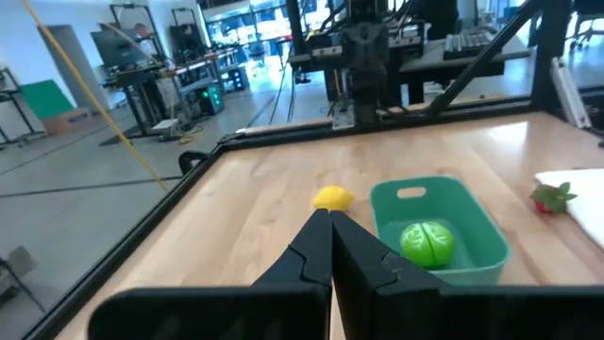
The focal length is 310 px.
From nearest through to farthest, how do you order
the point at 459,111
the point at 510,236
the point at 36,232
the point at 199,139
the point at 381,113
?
the point at 510,236
the point at 459,111
the point at 381,113
the point at 36,232
the point at 199,139

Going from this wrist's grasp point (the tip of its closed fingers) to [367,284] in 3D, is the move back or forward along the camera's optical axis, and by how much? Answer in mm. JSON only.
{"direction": "back", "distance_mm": 46}

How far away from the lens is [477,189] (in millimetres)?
426

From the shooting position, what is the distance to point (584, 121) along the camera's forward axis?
0.536 metres

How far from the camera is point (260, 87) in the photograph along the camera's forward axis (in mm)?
5068

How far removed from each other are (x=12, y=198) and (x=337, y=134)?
3783 millimetres

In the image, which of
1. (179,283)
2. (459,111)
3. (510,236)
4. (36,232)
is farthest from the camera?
(36,232)

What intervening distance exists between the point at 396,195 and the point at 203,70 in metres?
4.686

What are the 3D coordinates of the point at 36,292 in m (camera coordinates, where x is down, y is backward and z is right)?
(0.646, -1.640, -1.453)

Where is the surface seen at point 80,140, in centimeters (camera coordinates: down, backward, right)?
(-51.5, -477.3, -353.0)

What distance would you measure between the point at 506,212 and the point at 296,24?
40.04 inches

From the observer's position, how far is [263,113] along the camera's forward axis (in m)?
4.012

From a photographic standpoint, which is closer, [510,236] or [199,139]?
[510,236]

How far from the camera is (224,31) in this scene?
15.430 feet

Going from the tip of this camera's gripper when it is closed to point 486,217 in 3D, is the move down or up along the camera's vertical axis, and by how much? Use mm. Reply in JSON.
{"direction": "down", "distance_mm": 23}

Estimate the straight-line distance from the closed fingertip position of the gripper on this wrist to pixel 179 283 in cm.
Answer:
32.3

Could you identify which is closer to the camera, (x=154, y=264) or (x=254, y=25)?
(x=154, y=264)

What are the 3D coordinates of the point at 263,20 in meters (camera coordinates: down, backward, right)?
(-2.318, -4.623, -0.619)

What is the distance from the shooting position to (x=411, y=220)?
383 mm

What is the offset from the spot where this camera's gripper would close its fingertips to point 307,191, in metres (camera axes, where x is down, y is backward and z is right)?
(0.011, -0.402, -0.006)

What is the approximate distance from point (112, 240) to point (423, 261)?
220.1cm

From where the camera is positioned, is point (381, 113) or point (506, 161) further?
point (381, 113)

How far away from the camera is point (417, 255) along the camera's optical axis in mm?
297

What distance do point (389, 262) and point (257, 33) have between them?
5171 mm

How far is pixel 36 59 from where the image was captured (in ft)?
15.784

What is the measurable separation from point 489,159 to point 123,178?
3.233 metres

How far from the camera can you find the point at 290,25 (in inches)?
45.47
